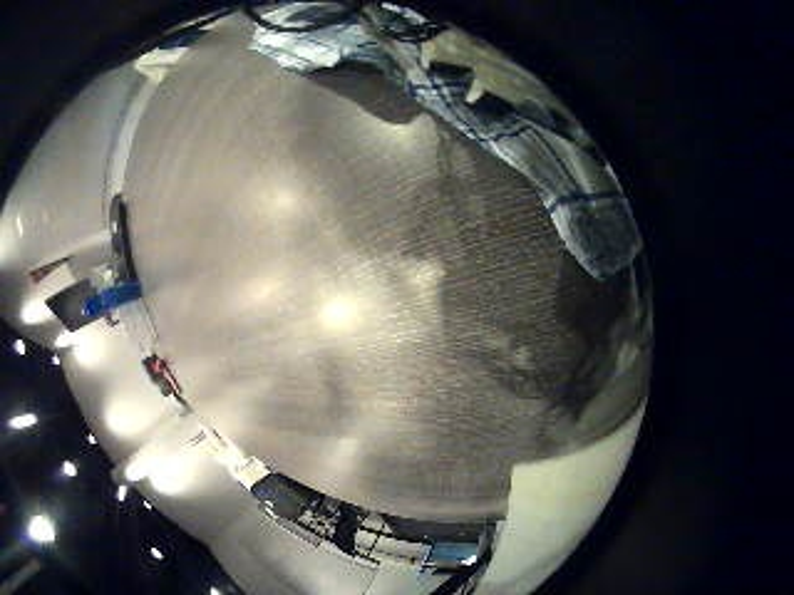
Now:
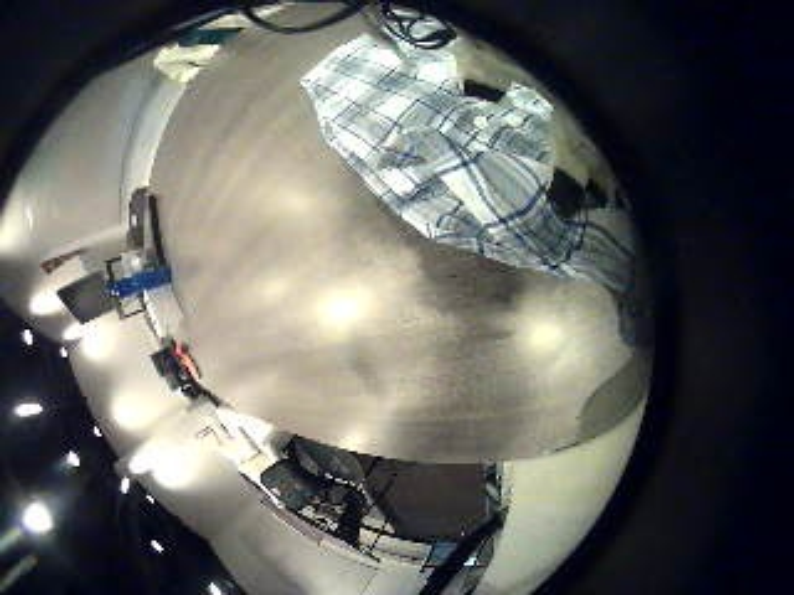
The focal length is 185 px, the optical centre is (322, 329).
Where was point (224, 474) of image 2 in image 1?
[221, 479]
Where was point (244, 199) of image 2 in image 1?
[181, 203]
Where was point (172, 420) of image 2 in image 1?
[166, 426]
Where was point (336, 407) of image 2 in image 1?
[308, 458]
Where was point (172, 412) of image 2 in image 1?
[166, 418]
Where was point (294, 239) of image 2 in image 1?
[227, 254]
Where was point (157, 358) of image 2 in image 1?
[149, 363]
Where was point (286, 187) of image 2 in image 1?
[216, 179]
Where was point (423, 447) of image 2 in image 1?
[411, 507]
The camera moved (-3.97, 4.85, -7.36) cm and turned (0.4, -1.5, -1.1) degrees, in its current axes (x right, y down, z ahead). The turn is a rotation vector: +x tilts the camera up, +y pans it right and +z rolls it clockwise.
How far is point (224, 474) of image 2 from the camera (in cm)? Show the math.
Same point in image 1: (221, 479)
Lens distortion: too large to triangulate
Depth by eye ≈ 317.4 cm
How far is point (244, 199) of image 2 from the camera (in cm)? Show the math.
Same point in image 1: (181, 203)
Lens distortion: too large to triangulate
Depth by eye ≈ 23.5 cm
